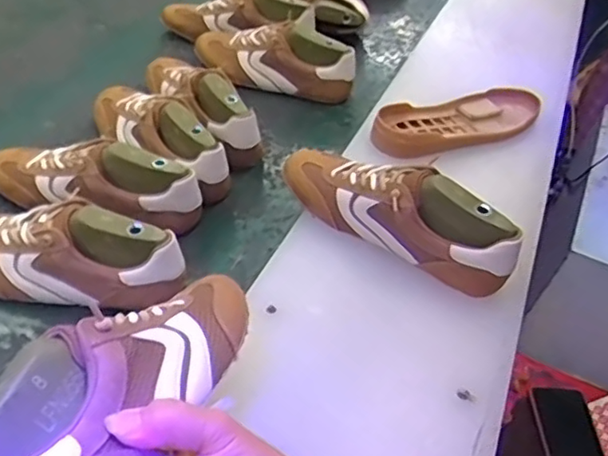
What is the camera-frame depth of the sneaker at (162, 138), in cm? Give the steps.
Edges: (97, 94), (230, 183)
Actual span across the view: about 20.4 cm
Apparent span = sqrt((230 - 97)^2 + (183 - 94)^2) = 160 px
Focal length: about 600 px
Depth = focal length * actual span / apparent span = 600 * 20.4 / 160 = 76.5 cm
